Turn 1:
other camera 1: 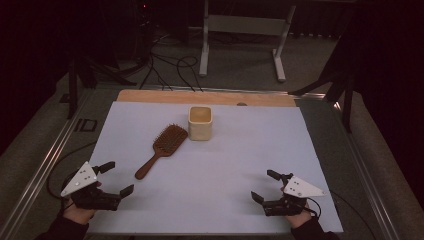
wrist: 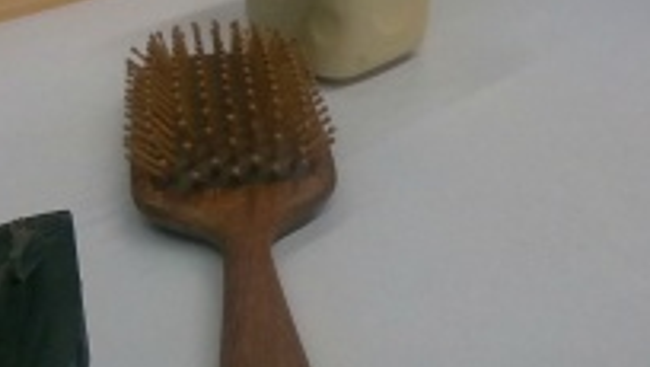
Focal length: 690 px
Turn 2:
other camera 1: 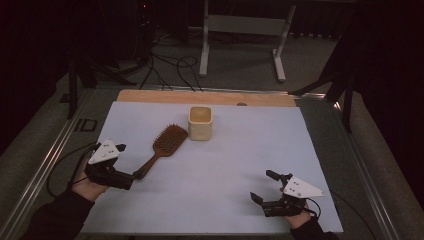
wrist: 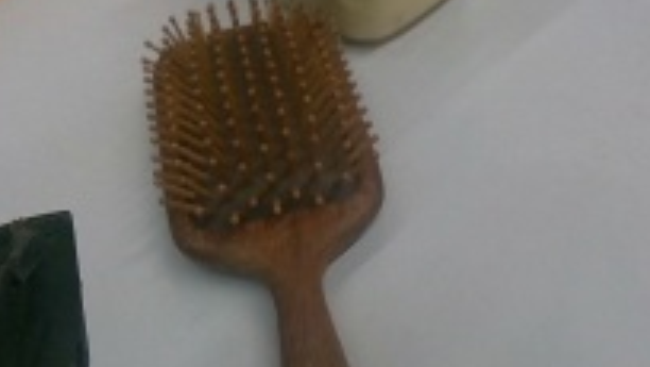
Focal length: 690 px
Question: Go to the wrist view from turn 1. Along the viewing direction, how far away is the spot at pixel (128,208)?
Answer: 28.9 cm

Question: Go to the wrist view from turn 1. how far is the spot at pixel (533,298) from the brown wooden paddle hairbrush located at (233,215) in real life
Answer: 11.5 cm

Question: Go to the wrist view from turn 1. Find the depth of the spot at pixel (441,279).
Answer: 25.8 cm

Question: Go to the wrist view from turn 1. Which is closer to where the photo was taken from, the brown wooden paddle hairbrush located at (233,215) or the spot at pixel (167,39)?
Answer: the brown wooden paddle hairbrush located at (233,215)

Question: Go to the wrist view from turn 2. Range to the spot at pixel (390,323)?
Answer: 24.1 cm

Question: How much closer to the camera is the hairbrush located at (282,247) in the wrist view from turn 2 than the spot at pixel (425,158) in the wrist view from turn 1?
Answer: 7.5 cm

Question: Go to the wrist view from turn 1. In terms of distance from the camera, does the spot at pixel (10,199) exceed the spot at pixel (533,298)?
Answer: yes

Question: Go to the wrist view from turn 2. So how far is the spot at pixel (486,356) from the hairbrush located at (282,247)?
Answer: 8.0 cm

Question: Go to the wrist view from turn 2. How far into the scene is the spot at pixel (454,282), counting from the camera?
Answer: 24.9 cm

